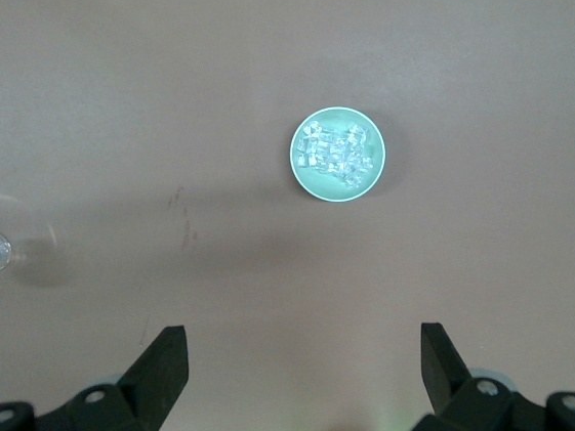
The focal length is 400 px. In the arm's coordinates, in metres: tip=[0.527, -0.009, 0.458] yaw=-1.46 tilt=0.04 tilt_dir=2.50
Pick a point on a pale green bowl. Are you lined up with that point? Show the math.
Pale green bowl: pixel (324, 185)
Spot straight below the gripper: (327, 185)
Error right in the image ≈ -0.005 m
Error up in the image ≈ -0.001 m
Image right, in the arm's axes = (cos(yaw), sin(yaw)) = (cos(-1.46), sin(-1.46)) = (0.111, -0.994)
Image up, in the arm's axes = (-sin(yaw), cos(yaw)) = (0.994, 0.111)
Move = error right × image right + error up × image up = -0.005 × (0.111, -0.994) + (-0.001) × (0.994, 0.111) = (-0.002, 0.005) m
Target = tip + move = (0.527, -0.009) + (-0.002, 0.005) = (0.525, -0.004) m
Length of the move = √((-0.002)² + 0.005²) = 0.005 m
Lined up (within 0.02 m)? 0.005 < 0.02, so yes
